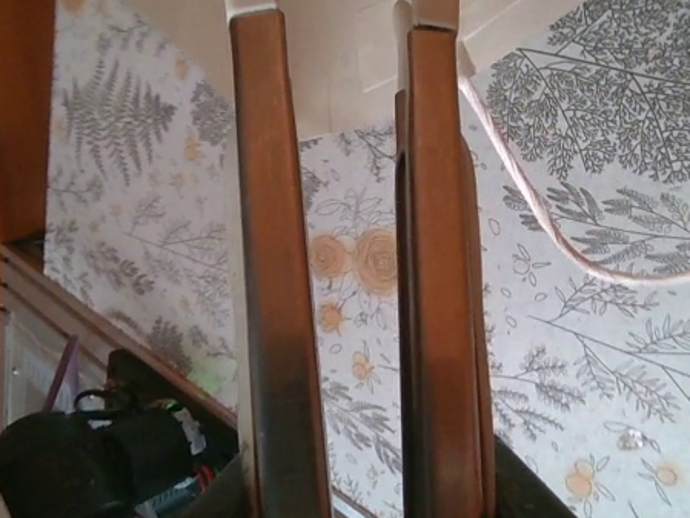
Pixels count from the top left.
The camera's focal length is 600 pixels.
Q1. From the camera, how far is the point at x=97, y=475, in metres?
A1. 0.377 m

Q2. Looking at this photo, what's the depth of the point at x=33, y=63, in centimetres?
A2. 59.0 cm

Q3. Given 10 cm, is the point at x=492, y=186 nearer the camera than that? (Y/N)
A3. N

